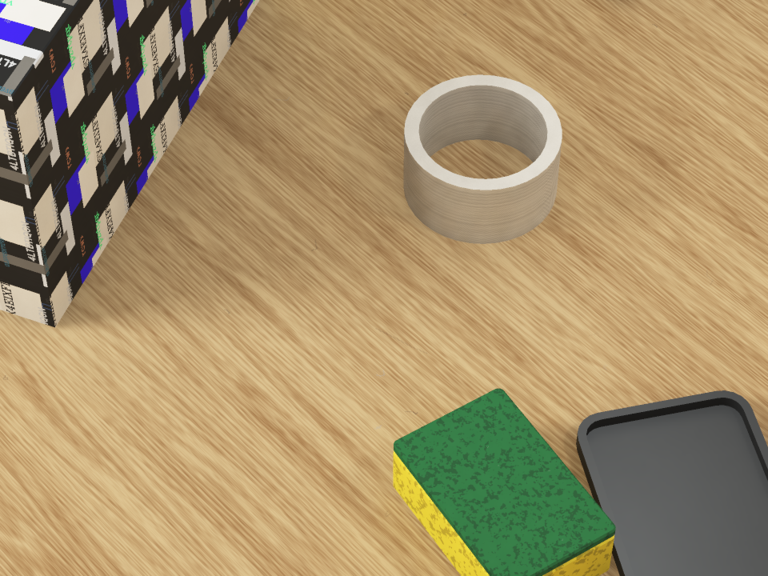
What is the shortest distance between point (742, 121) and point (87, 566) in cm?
49.9

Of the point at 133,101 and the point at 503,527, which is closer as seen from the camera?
the point at 503,527

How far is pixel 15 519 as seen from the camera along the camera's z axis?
1.151 meters

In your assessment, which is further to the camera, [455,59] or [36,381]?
[455,59]

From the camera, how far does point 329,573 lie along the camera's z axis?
1.130 metres

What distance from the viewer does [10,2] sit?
112.8 centimetres

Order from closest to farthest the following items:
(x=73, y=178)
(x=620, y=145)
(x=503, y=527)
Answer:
1. (x=503, y=527)
2. (x=73, y=178)
3. (x=620, y=145)

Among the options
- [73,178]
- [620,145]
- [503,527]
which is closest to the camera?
[503,527]

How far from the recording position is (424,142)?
1298mm

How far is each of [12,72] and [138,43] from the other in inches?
5.63

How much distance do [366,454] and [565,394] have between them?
119mm

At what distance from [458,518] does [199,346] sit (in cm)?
20.6

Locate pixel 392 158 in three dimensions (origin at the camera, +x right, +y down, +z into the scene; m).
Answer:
(0.005, -0.080, 1.317)

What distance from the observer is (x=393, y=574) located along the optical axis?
1.130 metres

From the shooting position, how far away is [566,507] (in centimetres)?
110.8

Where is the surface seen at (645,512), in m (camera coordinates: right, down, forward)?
(0.140, 0.120, 1.151)

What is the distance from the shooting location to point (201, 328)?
123.3cm

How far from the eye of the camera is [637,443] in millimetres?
1179

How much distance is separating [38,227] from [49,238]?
0.020 meters

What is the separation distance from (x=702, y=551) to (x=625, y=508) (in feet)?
0.155

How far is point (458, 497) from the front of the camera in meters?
1.112

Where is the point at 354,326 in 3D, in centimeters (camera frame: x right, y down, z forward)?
(-1.7, 2.2, 123.5)

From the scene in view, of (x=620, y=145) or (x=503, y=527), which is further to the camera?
(x=620, y=145)
